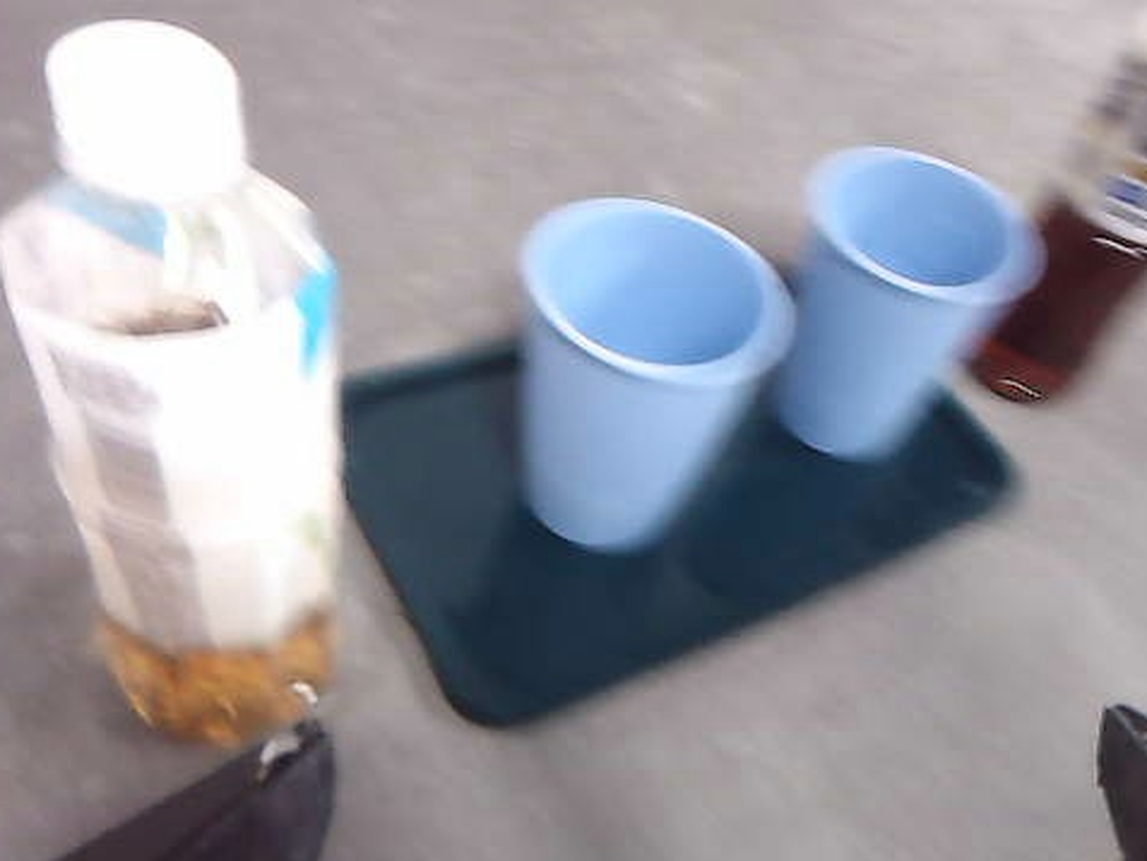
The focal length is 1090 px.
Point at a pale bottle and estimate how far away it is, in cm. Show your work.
Pixel: (174, 383)
Endpoints: (46, 419), (338, 339)
Apparent size = sqrt((338 - 46)**2 + (419 - 339)**2) = 303 px
Real size ~ 6.4 cm
Depth = focal length * real size / apparent size = 1090 * 6.4 / 303 = 23.0 cm
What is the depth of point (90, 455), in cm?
24.2
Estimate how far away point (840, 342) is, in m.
0.429
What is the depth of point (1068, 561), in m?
0.481
